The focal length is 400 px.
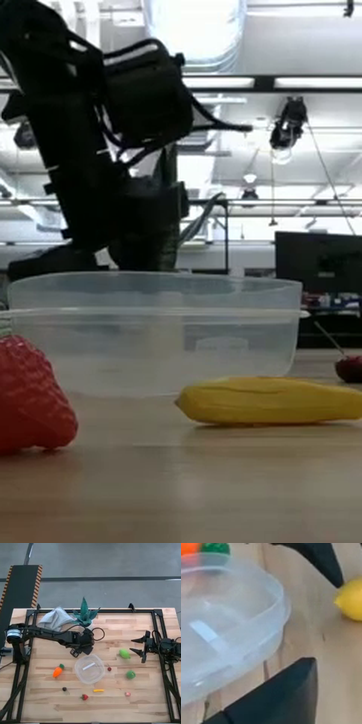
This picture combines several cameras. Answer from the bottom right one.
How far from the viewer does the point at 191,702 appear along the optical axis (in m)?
0.325

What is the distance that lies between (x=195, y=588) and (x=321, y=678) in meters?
0.192

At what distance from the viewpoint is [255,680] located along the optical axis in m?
0.341

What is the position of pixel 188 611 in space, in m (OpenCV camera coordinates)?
(-0.079, -0.023, 0.441)

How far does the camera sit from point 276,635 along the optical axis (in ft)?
1.069

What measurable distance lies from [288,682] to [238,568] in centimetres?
33.1

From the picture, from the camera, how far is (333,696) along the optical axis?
310 mm

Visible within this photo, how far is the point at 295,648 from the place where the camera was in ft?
1.211

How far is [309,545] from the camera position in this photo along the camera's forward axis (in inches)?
14.33

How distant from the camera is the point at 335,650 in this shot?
0.356 metres

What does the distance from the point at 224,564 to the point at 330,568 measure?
0.114 metres

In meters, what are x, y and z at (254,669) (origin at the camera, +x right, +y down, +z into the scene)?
(-0.012, 0.029, 0.351)

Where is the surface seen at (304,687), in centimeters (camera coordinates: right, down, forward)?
(0.8, 1.2, 9.2)

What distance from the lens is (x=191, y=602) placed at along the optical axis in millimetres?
454

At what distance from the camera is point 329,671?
1.101 feet

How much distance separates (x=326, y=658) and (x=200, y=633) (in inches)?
4.90
